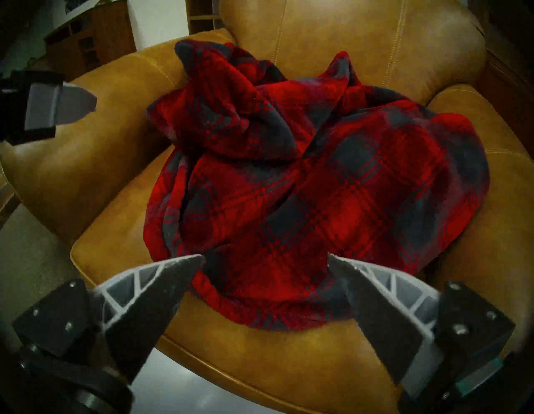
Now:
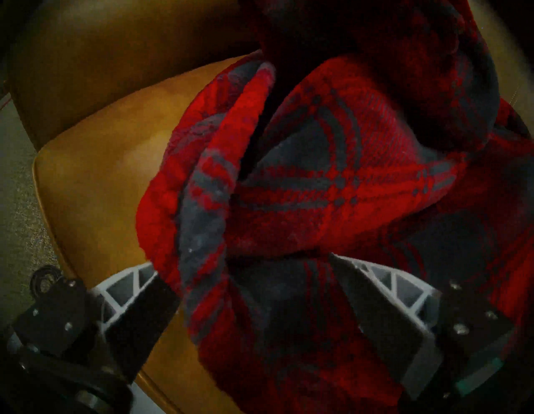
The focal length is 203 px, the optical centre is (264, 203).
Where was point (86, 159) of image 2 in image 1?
[106, 243]
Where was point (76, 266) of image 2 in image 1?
hidden
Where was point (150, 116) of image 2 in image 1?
[133, 207]
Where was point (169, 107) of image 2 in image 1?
[142, 198]
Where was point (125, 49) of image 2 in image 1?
[103, 172]
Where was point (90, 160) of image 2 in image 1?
[109, 243]
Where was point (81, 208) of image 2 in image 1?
[113, 269]
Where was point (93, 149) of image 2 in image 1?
[108, 236]
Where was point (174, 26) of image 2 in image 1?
[126, 147]
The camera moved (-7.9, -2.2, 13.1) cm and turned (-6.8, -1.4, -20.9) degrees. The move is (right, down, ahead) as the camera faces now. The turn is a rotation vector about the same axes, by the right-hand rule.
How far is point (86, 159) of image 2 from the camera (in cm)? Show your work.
In image 1: (106, 243)
Lens distortion: too large to triangulate
Depth by eye ≈ 15.0 cm
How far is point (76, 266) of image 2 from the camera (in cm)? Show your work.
In image 1: hidden, so can't triangulate
Depth by eye ≈ 12.3 cm
